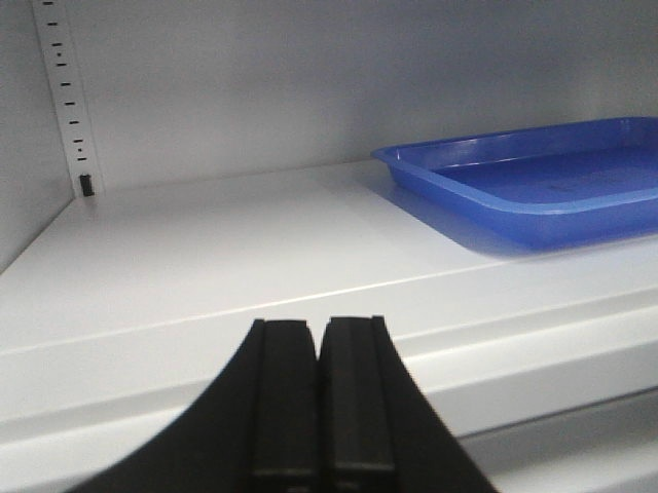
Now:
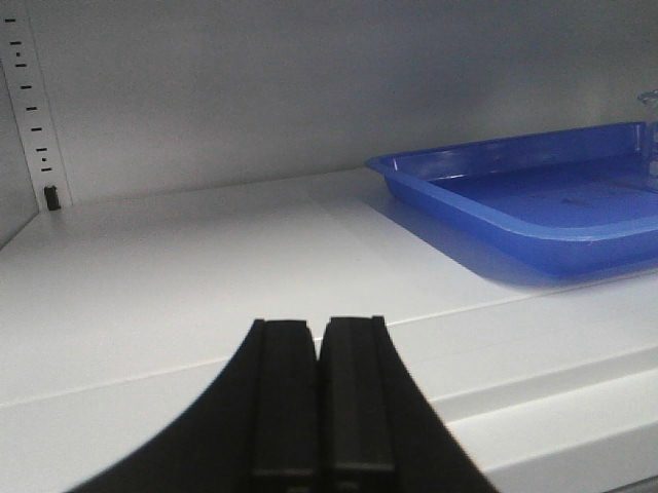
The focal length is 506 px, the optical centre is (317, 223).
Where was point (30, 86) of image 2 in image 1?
[69, 83]
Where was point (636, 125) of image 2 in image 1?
[627, 120]
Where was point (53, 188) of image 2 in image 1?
[88, 176]
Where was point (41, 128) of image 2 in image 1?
[78, 122]
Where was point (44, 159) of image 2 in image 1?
[80, 150]
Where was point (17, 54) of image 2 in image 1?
[59, 55]
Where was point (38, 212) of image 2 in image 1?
[74, 197]
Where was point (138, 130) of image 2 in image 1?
[164, 124]
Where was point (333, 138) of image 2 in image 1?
[343, 131]
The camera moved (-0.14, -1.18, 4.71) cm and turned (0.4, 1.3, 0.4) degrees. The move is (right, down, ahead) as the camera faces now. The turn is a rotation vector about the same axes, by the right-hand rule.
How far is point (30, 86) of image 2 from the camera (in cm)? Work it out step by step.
In image 1: (69, 83)
Lens distortion: small
Corrected for the turn = (69, 83) rotated by (-0.4, -1.3, -0.4) degrees = (54, 87)
Disparity in x = 54 - 30 = 24 px
Pixels from centre = 54 - 317 = -263 px
Depth = (focal length · move right - pixels from centre · move ahead) / disparity = (506 · (-0.14) - (-263) · 4.71) / 24 = (-70.84 - (-1238.73)) / 24 = 1167.89 / 24 = 48.7 cm
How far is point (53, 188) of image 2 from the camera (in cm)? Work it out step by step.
In image 1: (88, 176)
Lens distortion: small
Corrected for the turn = (88, 176) rotated by (-0.4, -1.3, -0.4) degrees = (74, 181)
Disparity in x = 74 - 53 = 21 px
Pixels from centre = 74 - 317 = -243 px
Depth = (focal length · move right - pixels from centre · move ahead) / disparity = (506 · (-0.14) - (-243) · 4.71) / 21 = (-70.84 - (-1144.53)) / 21 = 1073.69 / 21 = 51.1 cm
